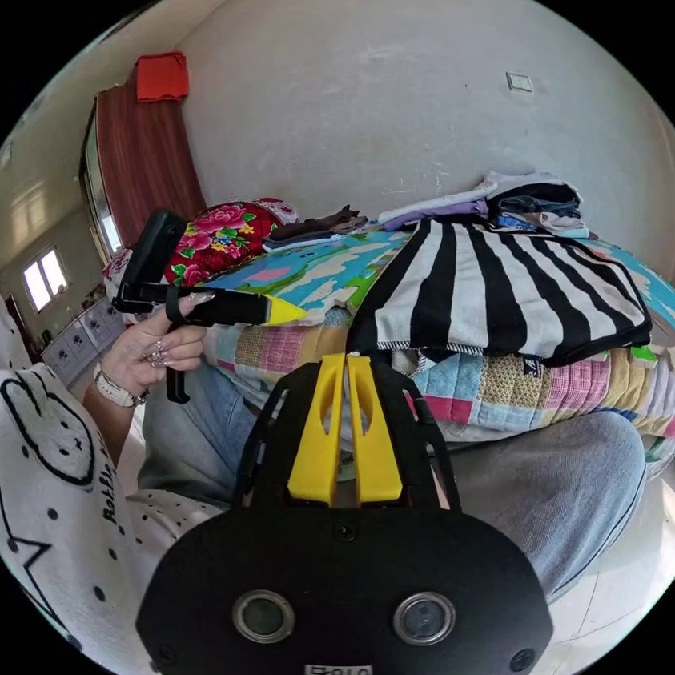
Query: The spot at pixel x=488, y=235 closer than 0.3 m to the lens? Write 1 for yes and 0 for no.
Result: 0
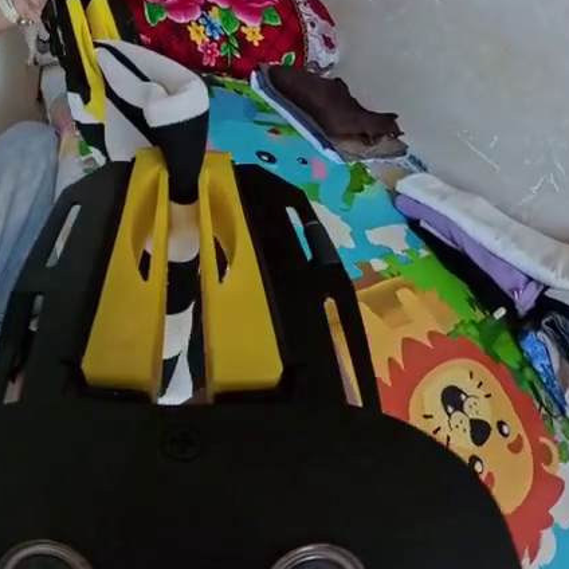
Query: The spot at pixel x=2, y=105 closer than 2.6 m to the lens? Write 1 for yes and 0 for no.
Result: 1
